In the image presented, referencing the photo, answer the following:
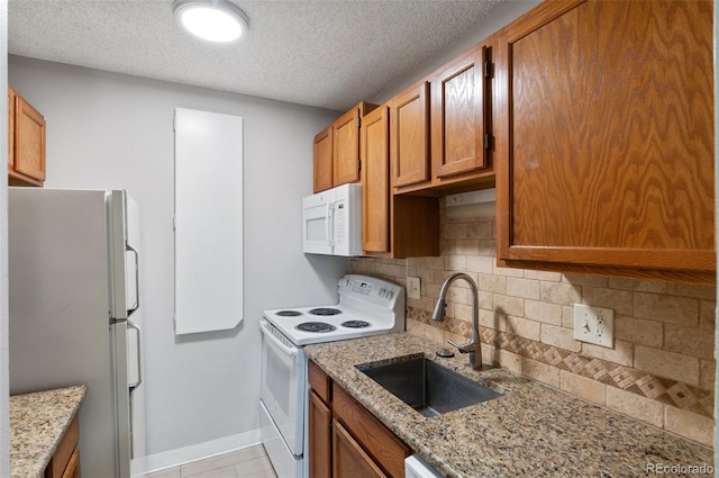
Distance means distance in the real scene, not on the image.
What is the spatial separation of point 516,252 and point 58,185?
2424mm

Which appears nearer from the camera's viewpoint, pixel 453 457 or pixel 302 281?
pixel 453 457

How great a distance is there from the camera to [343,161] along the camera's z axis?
2258 mm

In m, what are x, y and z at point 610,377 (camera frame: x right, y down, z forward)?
(0.83, 0.45, 1.15)

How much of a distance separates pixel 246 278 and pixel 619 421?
84.8 inches

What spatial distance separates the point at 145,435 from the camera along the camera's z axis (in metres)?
2.18

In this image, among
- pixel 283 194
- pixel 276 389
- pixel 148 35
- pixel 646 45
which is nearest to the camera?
pixel 646 45

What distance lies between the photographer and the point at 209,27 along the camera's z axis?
1.62 m

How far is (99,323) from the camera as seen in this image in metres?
1.45

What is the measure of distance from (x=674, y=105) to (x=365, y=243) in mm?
1483

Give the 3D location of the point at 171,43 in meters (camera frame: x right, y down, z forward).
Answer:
(-0.98, -1.02, 1.82)

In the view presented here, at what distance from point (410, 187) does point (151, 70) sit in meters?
1.75

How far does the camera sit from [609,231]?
866 millimetres

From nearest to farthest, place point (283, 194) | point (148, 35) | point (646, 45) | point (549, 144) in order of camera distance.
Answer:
point (646, 45), point (549, 144), point (148, 35), point (283, 194)

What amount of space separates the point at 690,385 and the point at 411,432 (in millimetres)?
779

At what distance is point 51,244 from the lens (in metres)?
1.39

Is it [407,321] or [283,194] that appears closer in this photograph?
[407,321]

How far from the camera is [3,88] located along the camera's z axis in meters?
0.50

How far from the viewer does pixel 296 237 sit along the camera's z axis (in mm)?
2674

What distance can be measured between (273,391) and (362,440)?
1.04m

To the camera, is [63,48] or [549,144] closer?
[549,144]

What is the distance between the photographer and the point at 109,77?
6.97 ft

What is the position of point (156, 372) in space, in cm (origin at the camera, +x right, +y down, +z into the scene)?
(-129, 85, 222)
